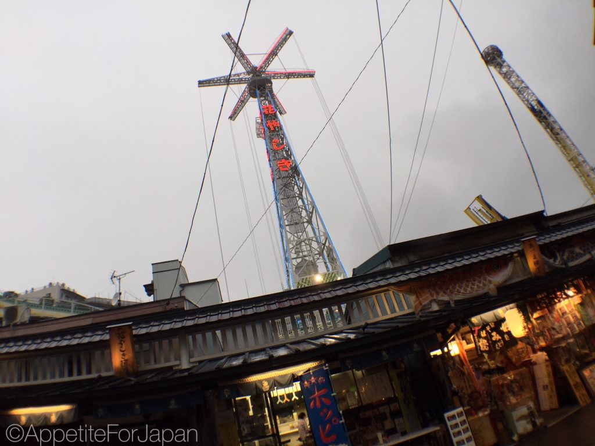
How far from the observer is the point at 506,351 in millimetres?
12031

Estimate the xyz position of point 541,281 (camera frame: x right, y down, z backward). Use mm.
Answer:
(9038, 2160, -11453)

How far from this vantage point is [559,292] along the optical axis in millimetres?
12141

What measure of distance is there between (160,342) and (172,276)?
14.3 meters

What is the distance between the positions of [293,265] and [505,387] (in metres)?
22.5

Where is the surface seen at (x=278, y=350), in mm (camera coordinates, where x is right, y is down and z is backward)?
(-561, 3675, -8922)

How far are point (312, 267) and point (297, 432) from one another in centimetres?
2209

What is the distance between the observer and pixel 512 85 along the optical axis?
56656 mm

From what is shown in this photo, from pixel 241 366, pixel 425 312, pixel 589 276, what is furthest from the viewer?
pixel 589 276

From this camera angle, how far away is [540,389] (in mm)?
11469

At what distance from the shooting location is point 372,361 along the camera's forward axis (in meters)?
8.70

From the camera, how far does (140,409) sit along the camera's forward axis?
25.5 feet

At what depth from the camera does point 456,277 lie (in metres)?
10.3

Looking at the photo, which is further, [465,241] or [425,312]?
[465,241]

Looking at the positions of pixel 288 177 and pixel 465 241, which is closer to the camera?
pixel 465 241

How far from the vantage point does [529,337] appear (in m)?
11.5

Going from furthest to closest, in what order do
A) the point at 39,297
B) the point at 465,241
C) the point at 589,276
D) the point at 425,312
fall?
the point at 39,297, the point at 465,241, the point at 589,276, the point at 425,312

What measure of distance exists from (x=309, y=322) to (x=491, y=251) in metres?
7.41

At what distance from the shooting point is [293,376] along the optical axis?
337 inches

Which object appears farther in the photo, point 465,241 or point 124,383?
point 465,241

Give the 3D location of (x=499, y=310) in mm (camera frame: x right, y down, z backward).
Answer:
(7598, 3303, -11617)

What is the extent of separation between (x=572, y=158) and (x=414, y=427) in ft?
202

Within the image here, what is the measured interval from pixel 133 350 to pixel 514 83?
71.5 m
